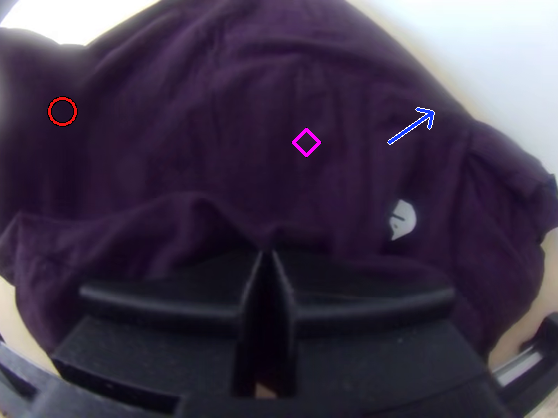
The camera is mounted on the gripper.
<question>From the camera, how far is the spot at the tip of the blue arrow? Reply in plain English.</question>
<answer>It's roughly 22.9 centimetres from the lens.</answer>
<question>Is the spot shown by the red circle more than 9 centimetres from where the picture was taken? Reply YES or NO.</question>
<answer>YES</answer>
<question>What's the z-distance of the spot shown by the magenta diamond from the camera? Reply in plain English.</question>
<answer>Estimated at 20.9 centimetres.</answer>
